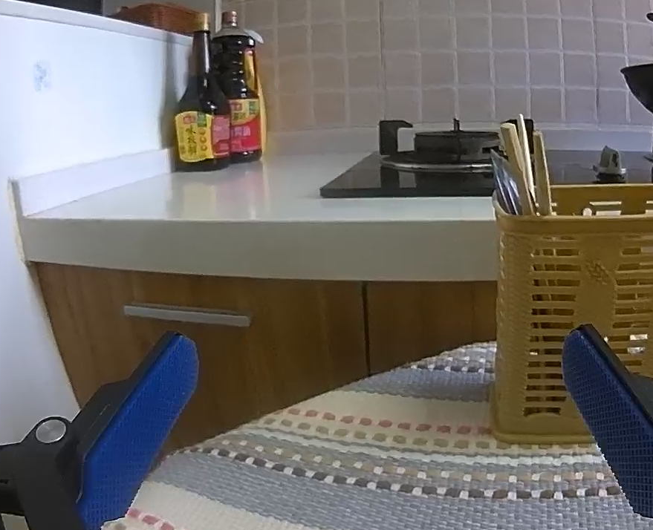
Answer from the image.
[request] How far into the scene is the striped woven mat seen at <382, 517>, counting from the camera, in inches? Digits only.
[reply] 8.6
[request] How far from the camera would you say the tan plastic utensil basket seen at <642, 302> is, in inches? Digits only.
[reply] 7.7
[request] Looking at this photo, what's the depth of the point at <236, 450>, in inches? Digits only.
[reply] 11.0
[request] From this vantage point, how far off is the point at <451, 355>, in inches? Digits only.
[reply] 14.1
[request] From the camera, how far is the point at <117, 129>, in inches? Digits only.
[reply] 24.6
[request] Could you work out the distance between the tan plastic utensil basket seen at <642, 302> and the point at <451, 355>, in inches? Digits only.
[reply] 7.1
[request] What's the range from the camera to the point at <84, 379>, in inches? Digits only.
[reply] 20.4
